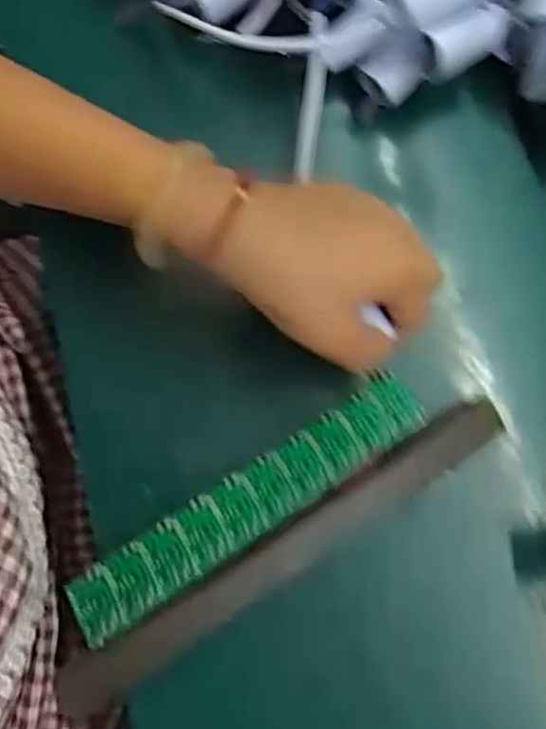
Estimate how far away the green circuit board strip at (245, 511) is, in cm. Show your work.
Edges: (76, 620), (409, 395)
Actual span ≈ 19.3 cm
Span in pixels = √((409 − 76)² + (620 − 395)²) = 402 px
Focal length ≈ 670 px
Depth = focal length × actual span ÷ span in pixels = 670 × 19.3 ÷ 402 = 32.2 cm
